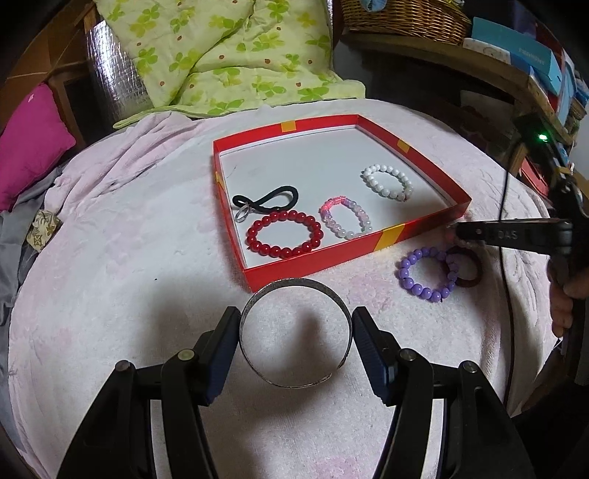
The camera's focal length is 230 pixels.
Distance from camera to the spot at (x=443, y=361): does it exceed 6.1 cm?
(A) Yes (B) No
(A)
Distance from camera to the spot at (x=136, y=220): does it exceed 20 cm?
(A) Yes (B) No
(A)
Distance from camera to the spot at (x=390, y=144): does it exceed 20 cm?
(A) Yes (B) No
(A)
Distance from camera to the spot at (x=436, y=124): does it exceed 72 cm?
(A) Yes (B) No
(B)
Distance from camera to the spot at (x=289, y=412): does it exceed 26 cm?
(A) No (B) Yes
(A)
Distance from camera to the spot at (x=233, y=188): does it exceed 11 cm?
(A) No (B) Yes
(B)
